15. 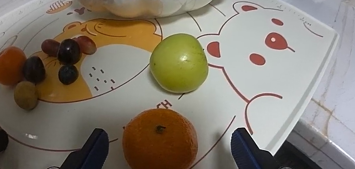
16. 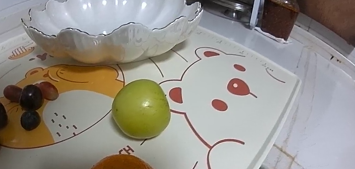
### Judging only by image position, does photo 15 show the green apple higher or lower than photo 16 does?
higher

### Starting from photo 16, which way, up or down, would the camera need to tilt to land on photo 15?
down

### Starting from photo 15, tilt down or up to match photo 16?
up

